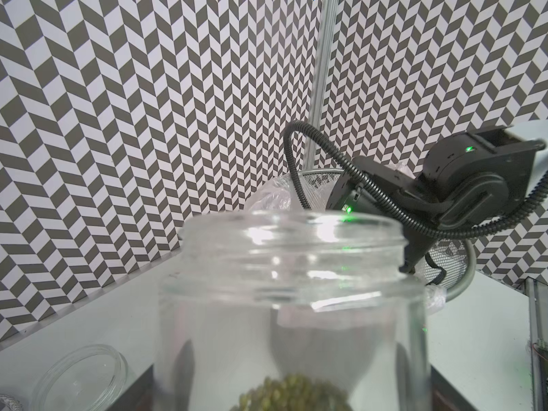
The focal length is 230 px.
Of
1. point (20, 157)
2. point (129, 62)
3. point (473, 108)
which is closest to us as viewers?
point (20, 157)

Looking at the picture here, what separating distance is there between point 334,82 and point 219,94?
0.40 meters

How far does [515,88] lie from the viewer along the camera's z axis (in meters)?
0.49

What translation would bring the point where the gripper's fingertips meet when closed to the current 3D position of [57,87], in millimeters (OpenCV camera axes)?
(-287, -200, 224)

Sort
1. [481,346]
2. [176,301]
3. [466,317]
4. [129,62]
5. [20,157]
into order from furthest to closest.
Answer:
[466,317]
[481,346]
[129,62]
[20,157]
[176,301]

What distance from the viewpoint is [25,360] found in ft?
1.12

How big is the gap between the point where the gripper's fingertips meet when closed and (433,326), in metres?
0.47

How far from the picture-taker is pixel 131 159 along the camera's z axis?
41.0 centimetres

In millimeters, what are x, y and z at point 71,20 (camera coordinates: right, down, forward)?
(-255, -217, 307)

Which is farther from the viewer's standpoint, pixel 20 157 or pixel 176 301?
pixel 20 157

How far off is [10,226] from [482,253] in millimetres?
979

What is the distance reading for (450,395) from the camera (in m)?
0.06

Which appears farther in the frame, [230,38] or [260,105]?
[260,105]

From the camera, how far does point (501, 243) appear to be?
577mm

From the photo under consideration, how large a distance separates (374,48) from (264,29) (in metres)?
0.30

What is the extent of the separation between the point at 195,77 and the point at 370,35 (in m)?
0.47

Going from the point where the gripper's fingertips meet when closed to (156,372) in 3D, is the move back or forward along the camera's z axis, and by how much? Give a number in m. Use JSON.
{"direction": "back", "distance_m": 0.027}

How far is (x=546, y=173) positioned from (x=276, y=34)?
0.54 m

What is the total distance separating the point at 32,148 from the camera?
1.043 ft

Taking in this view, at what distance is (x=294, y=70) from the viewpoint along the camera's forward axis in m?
0.62

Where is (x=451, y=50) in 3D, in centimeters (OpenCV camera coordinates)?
(40.1, -32.8, 53.1)

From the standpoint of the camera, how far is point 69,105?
1.082 ft

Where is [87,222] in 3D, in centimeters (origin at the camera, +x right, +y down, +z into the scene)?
(-31.5, 2.8, 39.3)

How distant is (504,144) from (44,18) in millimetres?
499

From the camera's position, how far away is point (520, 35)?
0.46m

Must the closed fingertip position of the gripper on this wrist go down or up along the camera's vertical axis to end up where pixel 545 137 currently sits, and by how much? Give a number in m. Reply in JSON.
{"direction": "up", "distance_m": 0.104}
